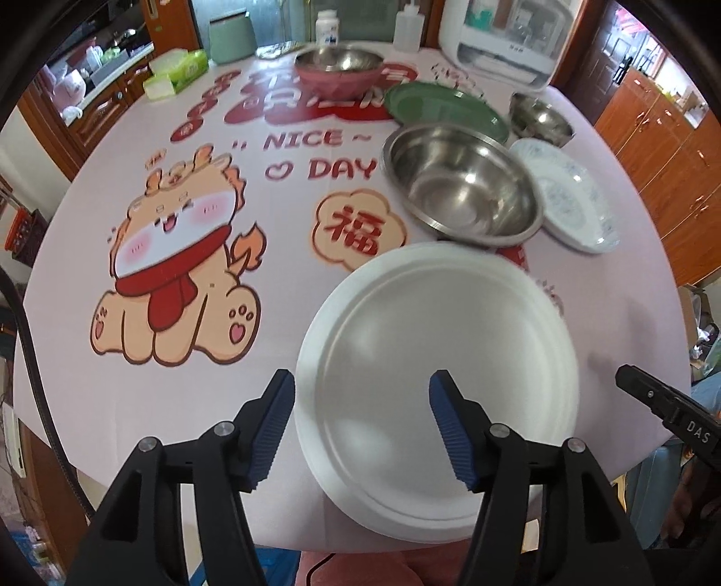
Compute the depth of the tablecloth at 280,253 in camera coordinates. 22.5cm
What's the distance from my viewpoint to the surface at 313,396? 17.1cm
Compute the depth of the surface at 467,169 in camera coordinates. 25.1cm
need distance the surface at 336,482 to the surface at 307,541 6.6cm
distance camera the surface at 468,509 15.0cm
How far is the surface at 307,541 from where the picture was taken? 14.8cm
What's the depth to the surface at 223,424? 7.7cm
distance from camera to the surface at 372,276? 20.1cm
